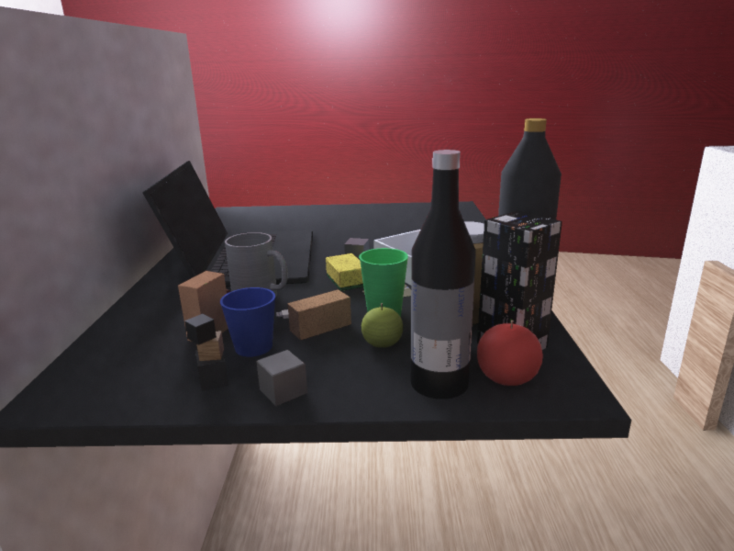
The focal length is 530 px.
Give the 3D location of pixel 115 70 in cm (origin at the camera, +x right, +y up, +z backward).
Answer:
(-49.1, 39.9, -102.8)

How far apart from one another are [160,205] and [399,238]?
18.67 inches

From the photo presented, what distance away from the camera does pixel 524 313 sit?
2.337 feet

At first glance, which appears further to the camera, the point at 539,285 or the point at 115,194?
the point at 115,194

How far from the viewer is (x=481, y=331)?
77.9 centimetres

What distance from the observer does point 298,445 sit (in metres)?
1.84

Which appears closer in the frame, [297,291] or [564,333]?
[564,333]

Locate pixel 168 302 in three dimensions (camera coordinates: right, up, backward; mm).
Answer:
(-361, -49, -960)

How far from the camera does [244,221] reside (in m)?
1.44

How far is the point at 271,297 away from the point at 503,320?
0.34 m

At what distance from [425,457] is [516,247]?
4.142ft

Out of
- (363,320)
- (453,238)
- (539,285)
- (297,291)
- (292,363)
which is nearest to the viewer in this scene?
(453,238)

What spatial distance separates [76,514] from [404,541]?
903mm

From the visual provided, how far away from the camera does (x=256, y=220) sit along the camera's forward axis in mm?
1447

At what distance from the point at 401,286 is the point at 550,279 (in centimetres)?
23.0

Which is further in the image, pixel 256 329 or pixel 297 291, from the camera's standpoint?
pixel 297 291

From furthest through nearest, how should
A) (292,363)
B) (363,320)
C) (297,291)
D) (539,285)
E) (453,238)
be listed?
(297,291) > (363,320) > (539,285) > (292,363) > (453,238)

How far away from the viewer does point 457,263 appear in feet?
1.96

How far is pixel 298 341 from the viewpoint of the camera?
81.4 centimetres

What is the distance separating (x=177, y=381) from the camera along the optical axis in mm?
718

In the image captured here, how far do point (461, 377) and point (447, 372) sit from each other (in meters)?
0.02

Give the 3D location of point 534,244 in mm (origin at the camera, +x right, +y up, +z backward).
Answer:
(216, 40, -680)

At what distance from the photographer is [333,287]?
1.00 m
